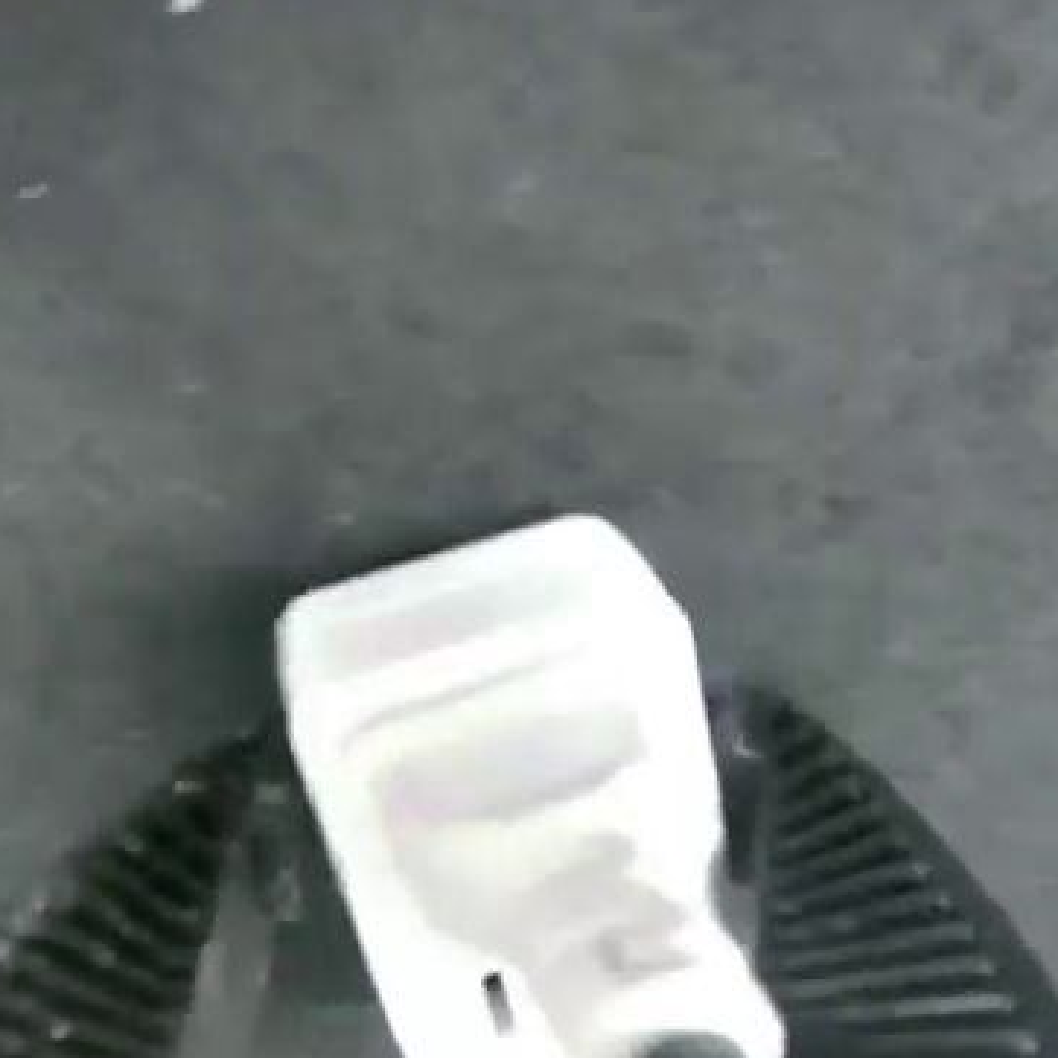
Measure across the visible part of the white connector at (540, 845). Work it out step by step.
Real size ≈ 3.1 cm
Endpoints: (348, 902), (717, 794)
Size in the image = √((717 - 348)² + (902 - 794)²) = 384 px
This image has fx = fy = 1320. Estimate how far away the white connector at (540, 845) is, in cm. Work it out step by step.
Distance from the camera = focal length × real size / size in the image = 1320 × 3.1 / 384 = 10.7 cm
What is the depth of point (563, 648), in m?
0.100
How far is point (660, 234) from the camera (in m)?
0.100
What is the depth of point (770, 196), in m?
0.099
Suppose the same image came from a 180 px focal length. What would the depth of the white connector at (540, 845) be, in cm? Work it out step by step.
Distance from the camera = focal length × real size / size in the image = 180 × 3.1 / 384 = 1.5 cm
